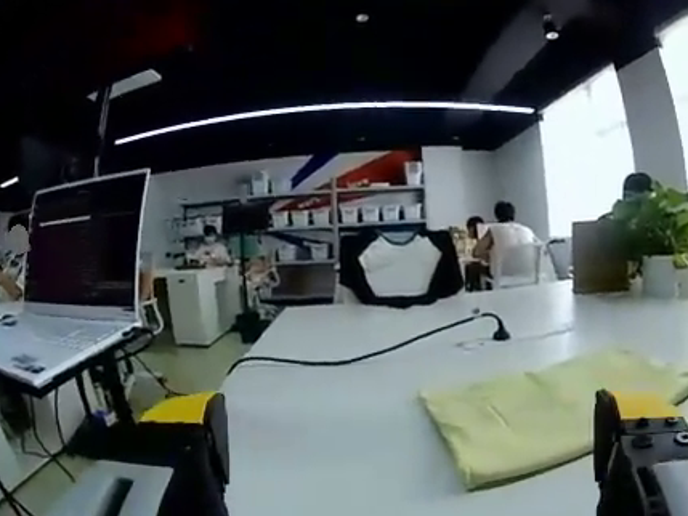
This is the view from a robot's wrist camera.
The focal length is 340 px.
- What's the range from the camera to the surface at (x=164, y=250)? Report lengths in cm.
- 558.0 centimetres
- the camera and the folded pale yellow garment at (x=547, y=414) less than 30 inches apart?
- yes
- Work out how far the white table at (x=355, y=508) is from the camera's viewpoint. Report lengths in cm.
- 23.1 centimetres
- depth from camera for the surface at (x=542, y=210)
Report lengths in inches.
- 157.7 inches
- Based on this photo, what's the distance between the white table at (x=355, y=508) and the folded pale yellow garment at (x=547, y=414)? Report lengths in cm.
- 24.7 centimetres
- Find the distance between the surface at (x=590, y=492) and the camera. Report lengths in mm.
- 172 millimetres
